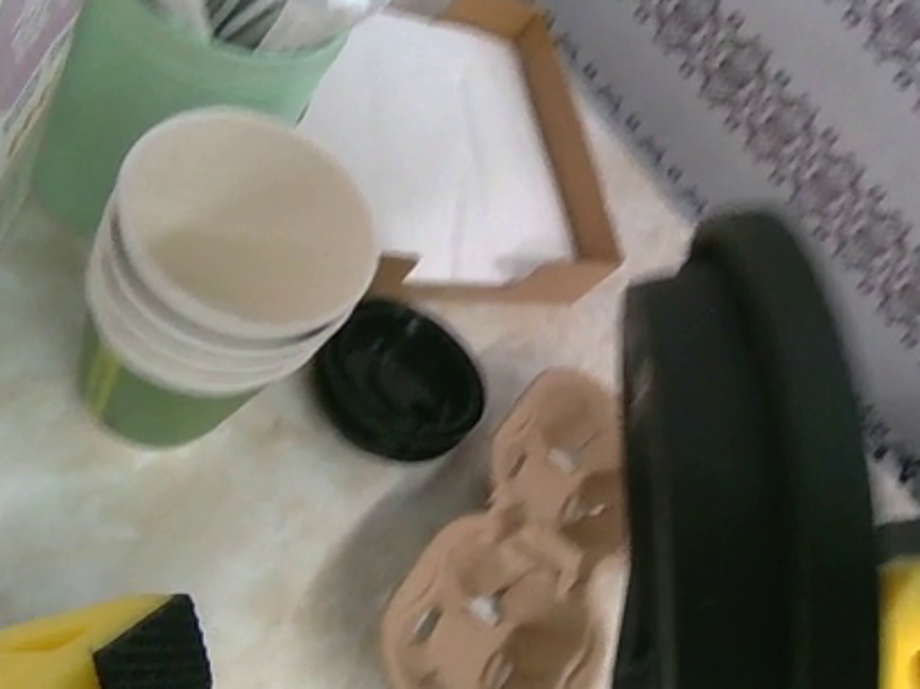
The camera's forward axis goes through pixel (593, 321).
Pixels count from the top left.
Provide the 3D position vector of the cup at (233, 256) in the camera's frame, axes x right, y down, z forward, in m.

(-0.146, -0.027, 0.362)

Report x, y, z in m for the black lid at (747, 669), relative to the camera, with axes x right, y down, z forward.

(0.018, 0.041, 0.104)

